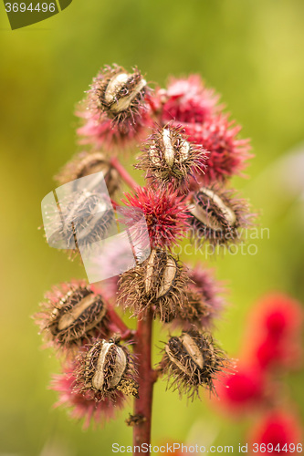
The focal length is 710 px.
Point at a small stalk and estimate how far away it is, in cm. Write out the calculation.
Position in the image: (123, 173)
Opposite edges: (111, 158), (136, 188)
Apparent size = √((136 - 111)² + (188 - 158)²) = 39 px
Real size ≈ 1.5 cm
Depth = focal length × real size / apparent size = 710 × 1.5 / 39 = 27.3 cm
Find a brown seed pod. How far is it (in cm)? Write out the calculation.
Position in the image: (72, 315)
Opposite edges: (40, 326), (106, 305)
Apparent size = √((106 - 40)² + (326 - 305)²) = 69 px
Real size ≈ 2.5 cm
Depth = focal length × real size / apparent size = 710 × 2.5 / 69 = 25.7 cm
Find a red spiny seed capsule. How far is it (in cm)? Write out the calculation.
Position in the image: (84, 399)
Opposite edges: (52, 380), (113, 418)
Apparent size = √((113 - 52)² + (418 - 380)²) = 72 px
Real size ≈ 2.7 cm
Depth = focal length × real size / apparent size = 710 × 2.7 / 72 = 26.6 cm
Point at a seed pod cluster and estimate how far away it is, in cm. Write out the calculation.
Position in the image: (154, 285)
Opposite edges: (119, 302), (185, 270)
Apparent size = √((185 - 119)² + (302 - 270)²) = 73 px
Real size ≈ 2.4 cm
Depth = focal length × real size / apparent size = 710 × 2.4 / 73 = 23.3 cm
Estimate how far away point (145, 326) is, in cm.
25.2
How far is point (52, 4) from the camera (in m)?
0.33
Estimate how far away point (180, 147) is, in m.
0.23
